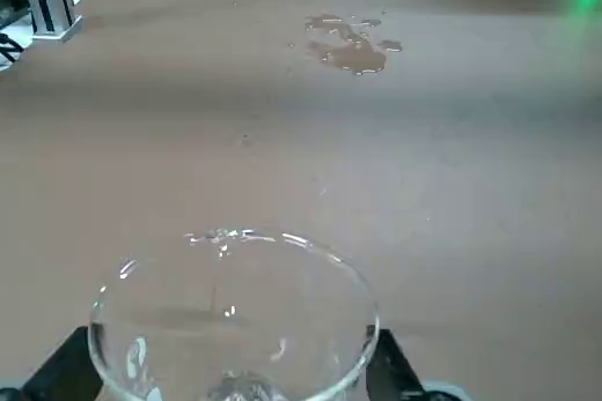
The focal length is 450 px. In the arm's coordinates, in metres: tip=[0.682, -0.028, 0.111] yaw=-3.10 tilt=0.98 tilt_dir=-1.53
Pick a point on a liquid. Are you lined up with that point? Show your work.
Liquid: at (248, 394)
Going straight down, the gripper lands at: (243, 396)
Offset right in the image: about 0.001 m
Offset up in the image: about 0.001 m
Image right, in the arm's axes = (cos(yaw), sin(yaw)) = (cos(-3.10), sin(-3.10)) = (-0.999, -0.042)
Image up, in the arm's axes = (-sin(yaw), cos(yaw)) = (0.042, -0.999)
Move = offset right * image right + offset up * image up = 0.001 * (-0.999, -0.042) + 0.001 * (0.042, -0.999) = (-0.001, -0.001) m
New position = tip + move = (0.682, -0.028) + (-0.001, -0.001) = (0.681, -0.029) m
Distance to move = sqrt((-0.001)^2 + (-0.001)^2) = 0.001 m
Lined up (within 0.02 m)? 0.001 < 0.02, so yes
